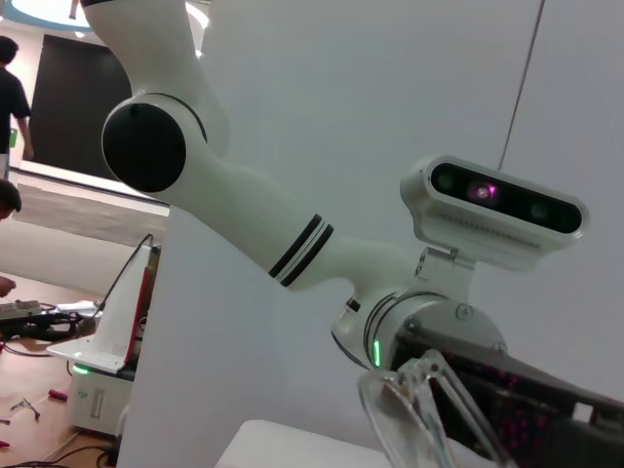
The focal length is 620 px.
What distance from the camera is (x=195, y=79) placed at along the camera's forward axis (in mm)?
438

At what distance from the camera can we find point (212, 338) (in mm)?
765

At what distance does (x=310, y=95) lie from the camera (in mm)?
731

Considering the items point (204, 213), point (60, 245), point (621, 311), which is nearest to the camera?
point (204, 213)

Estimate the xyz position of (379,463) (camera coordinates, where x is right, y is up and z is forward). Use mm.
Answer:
(75, -256, 696)

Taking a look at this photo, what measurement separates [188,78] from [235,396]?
17.77 inches

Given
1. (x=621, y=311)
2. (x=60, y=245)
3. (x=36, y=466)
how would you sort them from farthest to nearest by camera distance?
1. (x=60, y=245)
2. (x=36, y=466)
3. (x=621, y=311)

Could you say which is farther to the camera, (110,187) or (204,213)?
(110,187)

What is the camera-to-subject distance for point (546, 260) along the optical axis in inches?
27.23

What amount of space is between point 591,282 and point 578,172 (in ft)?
0.399

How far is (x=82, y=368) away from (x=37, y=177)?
13.593ft

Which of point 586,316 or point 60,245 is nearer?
point 586,316

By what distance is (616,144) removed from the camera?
67.9 centimetres

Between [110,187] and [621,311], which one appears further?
[110,187]

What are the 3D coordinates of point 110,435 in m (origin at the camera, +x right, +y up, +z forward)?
(-0.686, -0.687, 2.140)

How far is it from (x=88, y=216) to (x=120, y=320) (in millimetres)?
3691

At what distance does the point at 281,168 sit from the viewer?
2.420 ft

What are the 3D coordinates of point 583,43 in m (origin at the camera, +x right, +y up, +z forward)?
(0.298, 0.209, 0.685)

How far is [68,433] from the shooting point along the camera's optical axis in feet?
7.099

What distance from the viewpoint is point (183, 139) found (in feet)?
1.322

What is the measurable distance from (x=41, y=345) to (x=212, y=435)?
7.756 ft

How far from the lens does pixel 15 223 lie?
4861 millimetres

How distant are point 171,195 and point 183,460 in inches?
19.08
